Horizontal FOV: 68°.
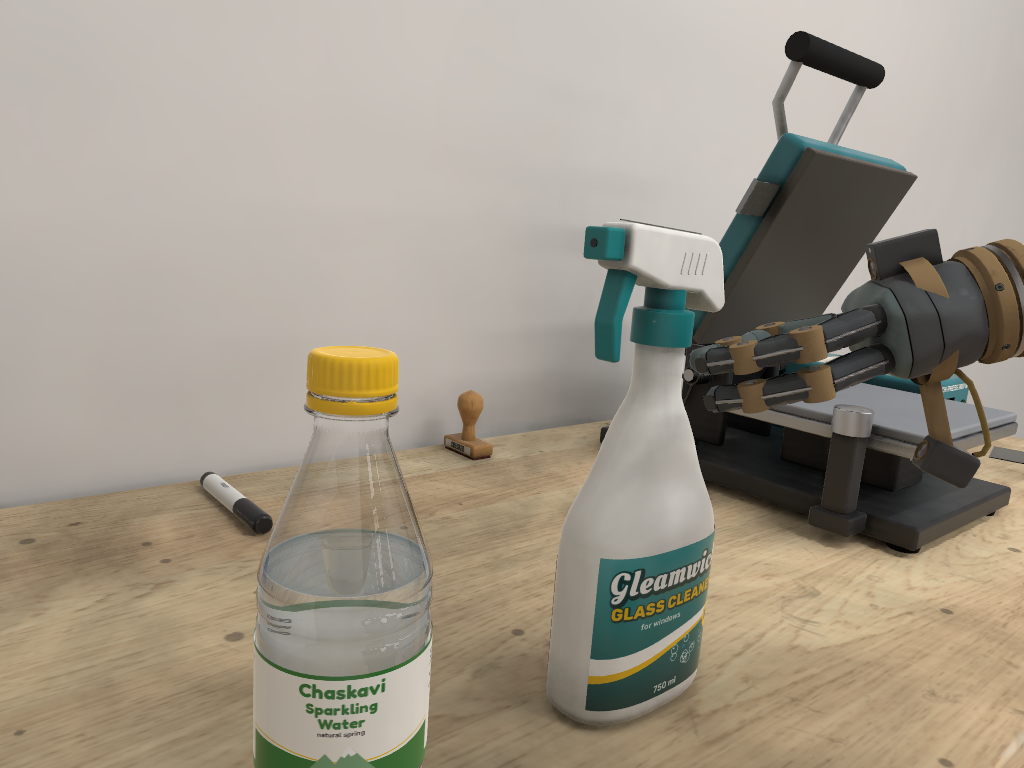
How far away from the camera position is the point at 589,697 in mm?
408

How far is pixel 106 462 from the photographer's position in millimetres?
721

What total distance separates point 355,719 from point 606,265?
236mm

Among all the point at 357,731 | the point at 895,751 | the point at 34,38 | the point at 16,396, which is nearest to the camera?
the point at 357,731

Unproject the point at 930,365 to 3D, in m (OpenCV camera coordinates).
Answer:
(0.201, -0.009, 0.366)

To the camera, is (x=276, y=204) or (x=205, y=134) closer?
(x=205, y=134)

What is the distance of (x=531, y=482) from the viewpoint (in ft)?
2.697

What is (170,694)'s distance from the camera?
418mm

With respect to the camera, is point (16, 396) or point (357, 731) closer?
point (357, 731)

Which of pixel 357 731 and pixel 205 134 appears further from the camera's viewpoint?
pixel 205 134

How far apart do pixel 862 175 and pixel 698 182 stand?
416 mm

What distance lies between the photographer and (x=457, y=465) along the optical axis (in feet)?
2.832

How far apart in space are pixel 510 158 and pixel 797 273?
37.3cm

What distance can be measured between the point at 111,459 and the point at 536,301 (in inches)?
21.50

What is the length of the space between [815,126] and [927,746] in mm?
1213

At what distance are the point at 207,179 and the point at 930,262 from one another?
0.626 meters

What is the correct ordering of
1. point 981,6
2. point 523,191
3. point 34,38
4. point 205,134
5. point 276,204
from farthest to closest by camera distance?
point 981,6, point 523,191, point 276,204, point 205,134, point 34,38

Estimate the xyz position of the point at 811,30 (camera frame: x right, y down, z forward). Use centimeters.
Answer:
(51.7, -61.0, 131.6)

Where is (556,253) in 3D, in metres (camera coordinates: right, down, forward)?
(0.061, -0.177, 1.036)

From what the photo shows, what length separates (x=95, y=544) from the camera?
59.7cm

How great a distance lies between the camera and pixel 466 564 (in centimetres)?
60.8

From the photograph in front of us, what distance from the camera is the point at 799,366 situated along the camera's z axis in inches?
39.70

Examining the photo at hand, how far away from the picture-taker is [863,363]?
0.363 metres
